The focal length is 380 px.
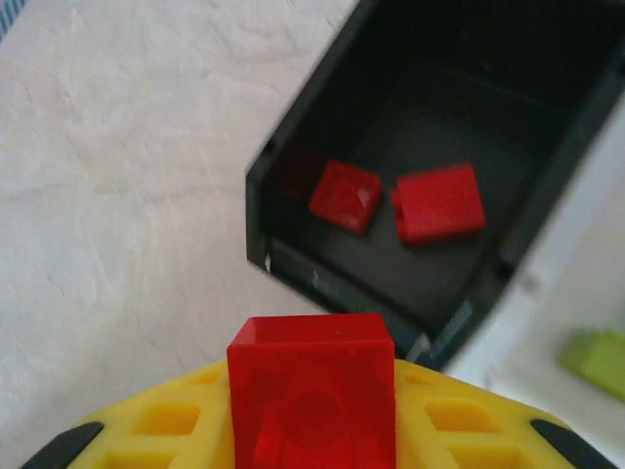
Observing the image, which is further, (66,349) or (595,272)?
(66,349)

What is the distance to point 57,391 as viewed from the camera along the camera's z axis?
11.04 inches

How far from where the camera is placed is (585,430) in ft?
0.601

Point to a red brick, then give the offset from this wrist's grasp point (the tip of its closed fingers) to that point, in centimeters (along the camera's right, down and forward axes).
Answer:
(311, 386), offset (-0.1, -0.8, -2.3)

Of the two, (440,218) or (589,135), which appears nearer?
(589,135)

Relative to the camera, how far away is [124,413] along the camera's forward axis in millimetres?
66

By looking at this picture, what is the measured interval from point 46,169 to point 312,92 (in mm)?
278

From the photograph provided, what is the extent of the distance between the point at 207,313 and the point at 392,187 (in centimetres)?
14.7

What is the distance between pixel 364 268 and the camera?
0.231 metres

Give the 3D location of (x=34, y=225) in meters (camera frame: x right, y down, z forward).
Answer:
(-0.232, -0.009, 0.323)

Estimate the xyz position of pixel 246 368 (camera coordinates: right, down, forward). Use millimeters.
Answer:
(-11, 24, 70)

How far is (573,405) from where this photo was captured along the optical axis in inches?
7.34

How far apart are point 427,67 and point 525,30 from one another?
0.070m

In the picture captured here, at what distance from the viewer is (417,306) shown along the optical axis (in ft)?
0.713

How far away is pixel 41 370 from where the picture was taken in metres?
0.288

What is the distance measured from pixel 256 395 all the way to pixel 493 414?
0.041m

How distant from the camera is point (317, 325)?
0.083 m

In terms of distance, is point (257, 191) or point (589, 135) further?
point (257, 191)
